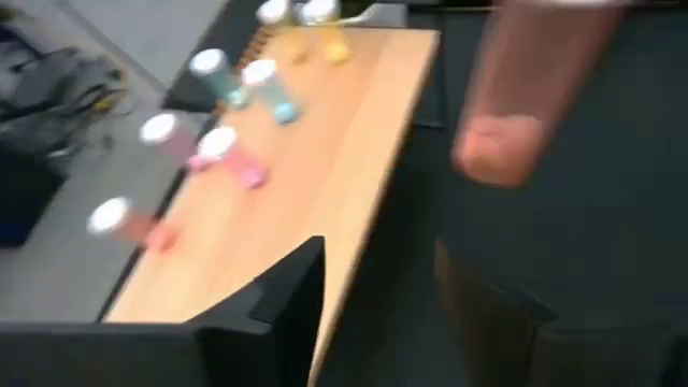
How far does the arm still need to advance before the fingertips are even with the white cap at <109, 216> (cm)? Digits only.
14.8
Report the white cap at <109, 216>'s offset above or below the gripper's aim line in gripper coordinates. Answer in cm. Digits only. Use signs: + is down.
5.0
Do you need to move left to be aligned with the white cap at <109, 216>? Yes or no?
Yes
